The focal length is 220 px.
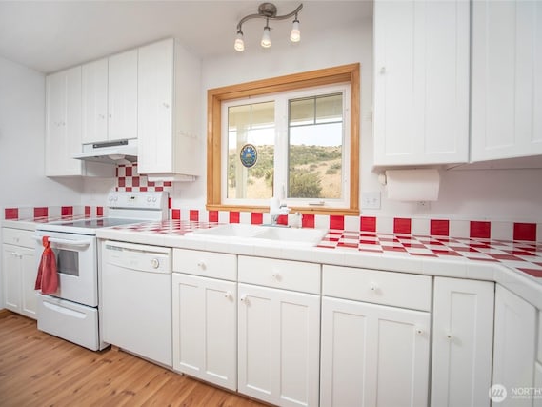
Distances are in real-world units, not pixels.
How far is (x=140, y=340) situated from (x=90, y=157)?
162 centimetres

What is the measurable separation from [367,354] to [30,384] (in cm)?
194

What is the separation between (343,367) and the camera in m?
1.01

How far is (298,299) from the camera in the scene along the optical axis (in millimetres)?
1068

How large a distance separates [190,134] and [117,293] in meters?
1.31

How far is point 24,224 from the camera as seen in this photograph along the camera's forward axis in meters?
1.94

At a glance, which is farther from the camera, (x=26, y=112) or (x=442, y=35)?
(x=26, y=112)

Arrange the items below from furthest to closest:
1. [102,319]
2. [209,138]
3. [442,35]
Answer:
[209,138] → [102,319] → [442,35]

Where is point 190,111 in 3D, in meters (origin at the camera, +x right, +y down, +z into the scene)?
(-0.70, -0.79, 1.92)

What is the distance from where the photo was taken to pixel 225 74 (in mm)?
1978

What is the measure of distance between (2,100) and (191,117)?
1.82 meters

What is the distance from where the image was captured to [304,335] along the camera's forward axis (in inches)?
42.1

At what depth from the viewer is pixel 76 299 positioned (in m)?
1.62

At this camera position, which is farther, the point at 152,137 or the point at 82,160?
the point at 82,160

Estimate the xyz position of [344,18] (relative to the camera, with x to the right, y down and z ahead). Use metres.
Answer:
(0.51, -1.28, 1.54)

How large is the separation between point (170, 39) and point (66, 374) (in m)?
2.44

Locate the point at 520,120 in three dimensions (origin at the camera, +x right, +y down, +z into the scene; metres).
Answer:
(1.02, -0.34, 0.90)

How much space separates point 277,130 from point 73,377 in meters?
2.20

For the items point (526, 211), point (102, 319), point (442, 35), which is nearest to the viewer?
point (442, 35)

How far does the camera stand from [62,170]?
2.26 meters

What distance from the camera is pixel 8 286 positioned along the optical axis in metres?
2.04

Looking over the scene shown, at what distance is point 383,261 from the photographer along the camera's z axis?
936 mm

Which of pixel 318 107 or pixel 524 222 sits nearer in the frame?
pixel 524 222
